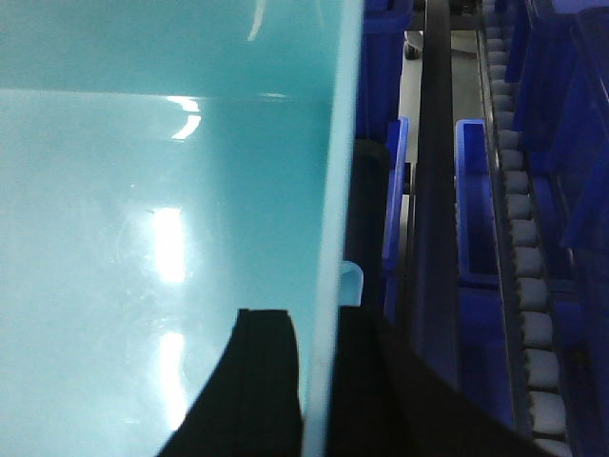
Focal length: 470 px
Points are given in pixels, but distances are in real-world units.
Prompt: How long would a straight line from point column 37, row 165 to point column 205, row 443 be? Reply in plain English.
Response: The estimated distance from point column 205, row 443 to point column 37, row 165 is 7.4 inches.

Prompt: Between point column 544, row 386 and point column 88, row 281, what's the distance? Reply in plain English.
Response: The distance from point column 544, row 386 to point column 88, row 281 is 14.0 inches.

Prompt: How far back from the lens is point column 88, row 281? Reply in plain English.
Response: The depth of point column 88, row 281 is 8.0 inches.

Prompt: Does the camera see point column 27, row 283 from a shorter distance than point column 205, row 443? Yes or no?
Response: No.

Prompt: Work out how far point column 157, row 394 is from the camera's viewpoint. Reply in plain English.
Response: The picture puts point column 157, row 394 at a depth of 7.4 inches.

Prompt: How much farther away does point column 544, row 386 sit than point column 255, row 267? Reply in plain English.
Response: Point column 544, row 386 is more remote from the camera than point column 255, row 267 by 7.4 inches.

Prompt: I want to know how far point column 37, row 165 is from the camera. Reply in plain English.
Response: Point column 37, row 165 sits 8.5 inches from the camera.

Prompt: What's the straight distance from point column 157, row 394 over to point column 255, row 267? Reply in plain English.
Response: The Euclidean distance from point column 157, row 394 to point column 255, row 267 measures 2.5 inches.

